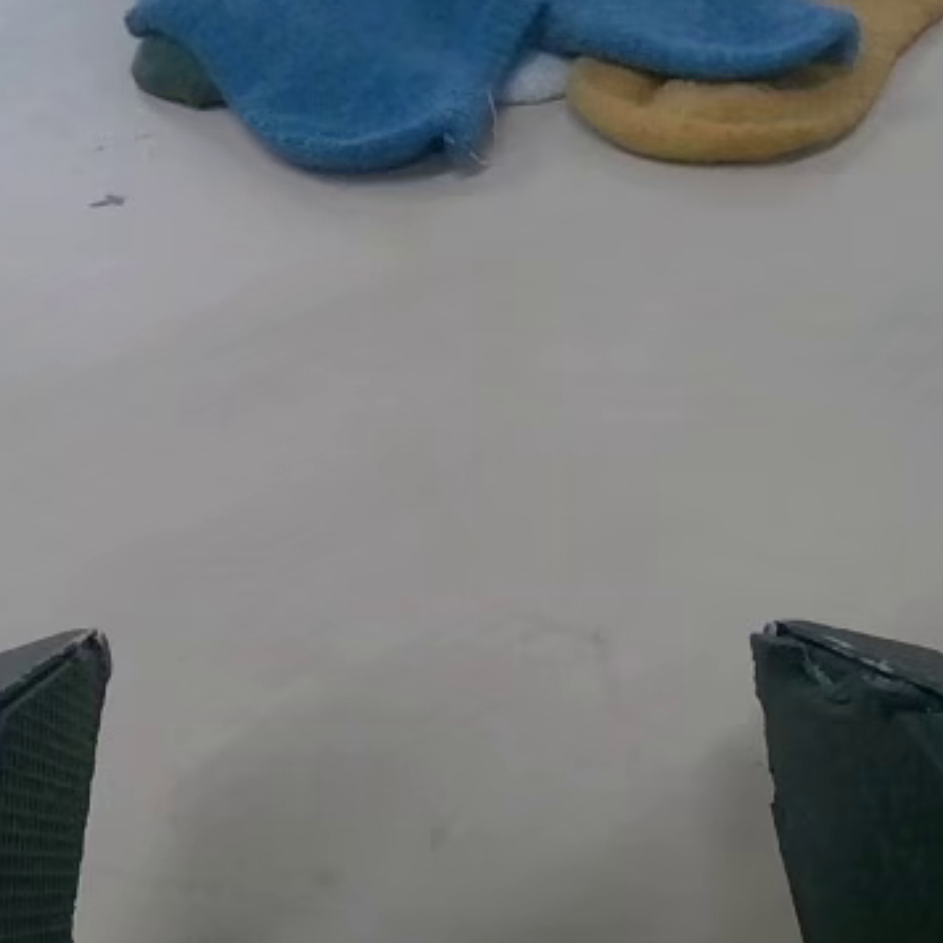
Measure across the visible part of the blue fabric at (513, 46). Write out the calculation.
Actual span ≈ 16.5 cm
Endpoints: (186, 46), (854, 46)
Span in the image = 854 − 186 = 668 px
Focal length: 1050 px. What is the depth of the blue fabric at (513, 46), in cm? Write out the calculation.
Distance from the camera = focal length × actual span / span in the image = 1050 × 16.5 / 668 = 25.9 cm
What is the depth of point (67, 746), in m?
0.090
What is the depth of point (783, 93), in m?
0.241
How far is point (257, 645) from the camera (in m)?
0.151
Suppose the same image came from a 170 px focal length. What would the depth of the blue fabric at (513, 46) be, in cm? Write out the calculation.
Distance from the camera = focal length × actual span / span in the image = 170 × 16.5 / 668 = 4.2 cm
